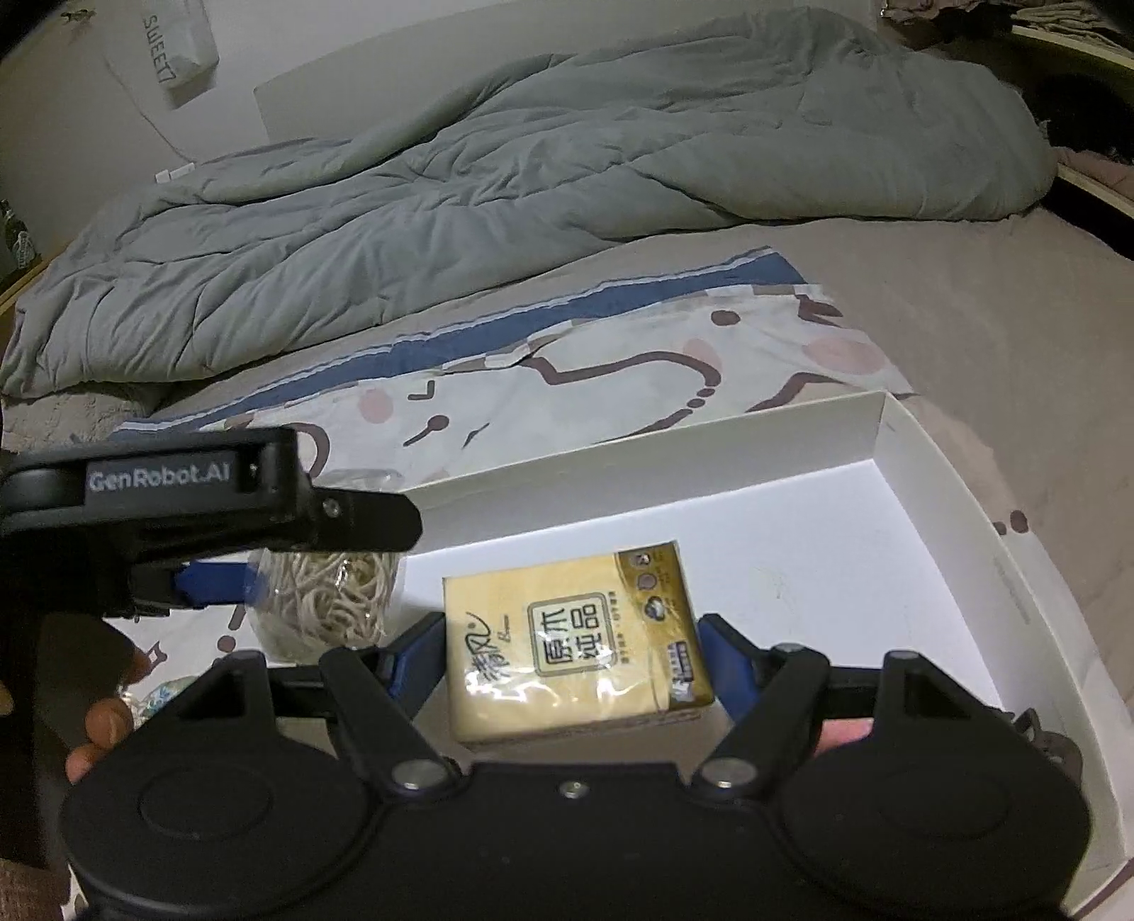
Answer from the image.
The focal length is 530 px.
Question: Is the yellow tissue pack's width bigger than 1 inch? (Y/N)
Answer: Y

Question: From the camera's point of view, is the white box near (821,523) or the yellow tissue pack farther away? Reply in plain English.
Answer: I think the white box.

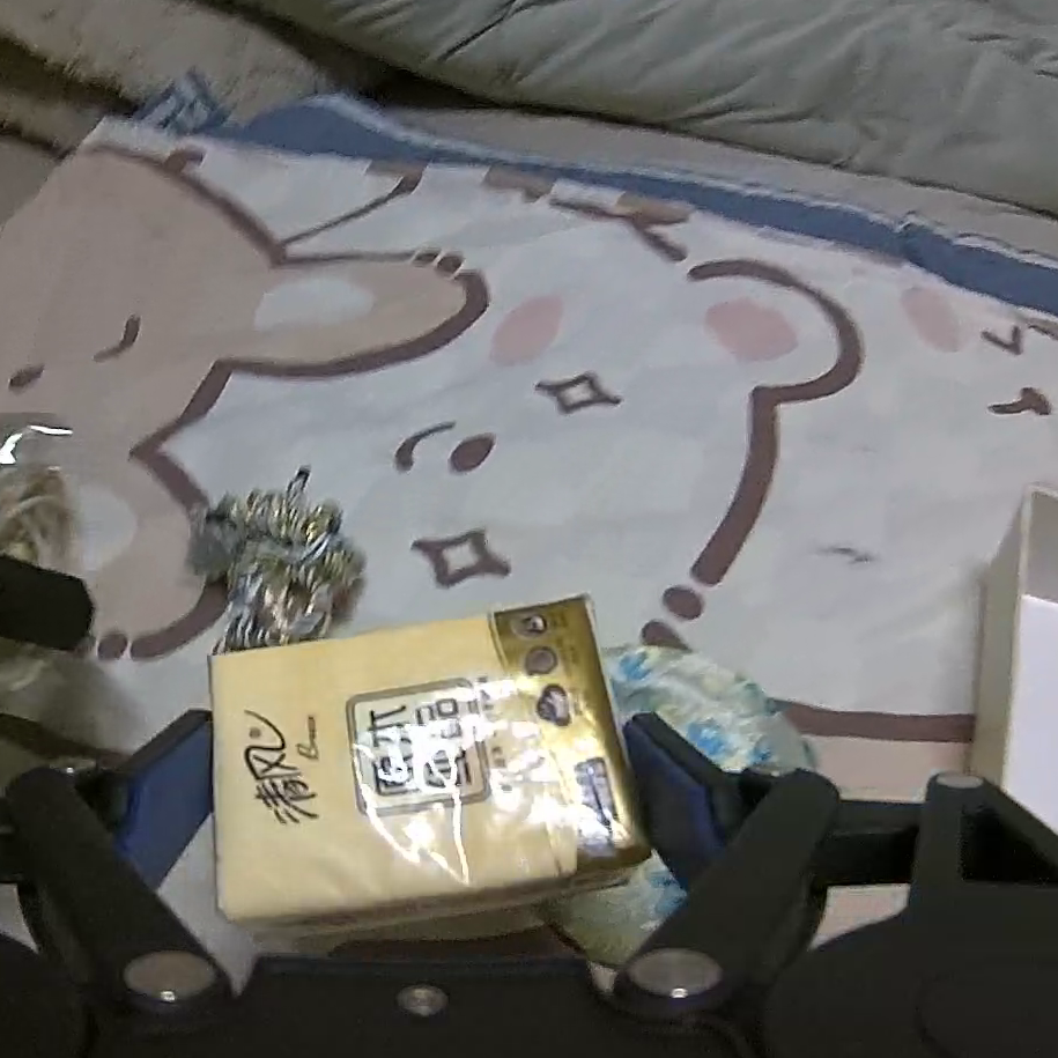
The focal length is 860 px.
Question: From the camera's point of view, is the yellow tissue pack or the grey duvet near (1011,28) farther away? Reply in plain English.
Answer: I think the grey duvet.

